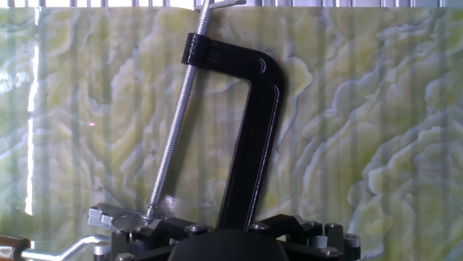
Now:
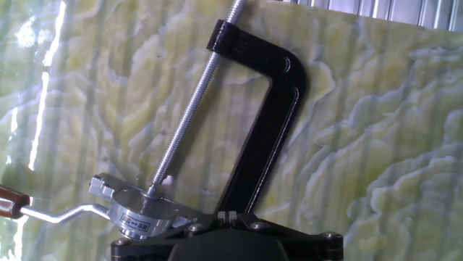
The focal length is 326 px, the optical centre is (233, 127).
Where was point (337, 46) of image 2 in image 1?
[307, 39]
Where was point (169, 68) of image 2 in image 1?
[149, 88]
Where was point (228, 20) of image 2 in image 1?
[198, 32]
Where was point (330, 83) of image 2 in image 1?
[307, 76]
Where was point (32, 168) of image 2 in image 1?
[29, 211]
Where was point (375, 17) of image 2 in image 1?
[338, 6]
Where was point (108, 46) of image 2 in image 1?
[86, 77]
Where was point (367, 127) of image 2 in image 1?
[351, 112]
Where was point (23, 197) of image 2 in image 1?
[23, 241]
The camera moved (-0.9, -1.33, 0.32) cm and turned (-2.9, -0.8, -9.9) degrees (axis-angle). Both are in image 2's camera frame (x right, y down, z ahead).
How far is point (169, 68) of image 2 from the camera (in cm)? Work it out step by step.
Same point in image 1: (149, 88)
Lens distortion: small
Corrected for the turn = (149, 88) rotated by (2.9, 0.8, 9.9) degrees = (163, 58)
Parallax in y = 58 - 68 = -10 px
Pixels from centre = 58 - 127 = -69 px
Depth = (focal length · move down - pixels from centre · move ahead) / parallax = (326 · (-1.33) - (-69) · 0.32) / (-10) = (-433.58 - (-22.08)) / (-10) = -411.5 / (-10) = 41.1 cm
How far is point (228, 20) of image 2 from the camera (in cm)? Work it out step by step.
Same point in image 1: (198, 32)
Lens distortion: small
Corrected for the turn = (198, 32) rotated by (2.9, 0.8, 9.9) degrees = (221, 10)
Parallax in y = 10 - 20 = -10 px
Pixels from centre = 10 - 127 = -117 px
Depth = (focal length · move down - pixels from centre · move ahead) / parallax = (326 · (-1.33) - (-117) · 0.32) / (-10) = (-433.58 - (-37.44)) / (-10) = -396.14 / (-10) = 39.6 cm
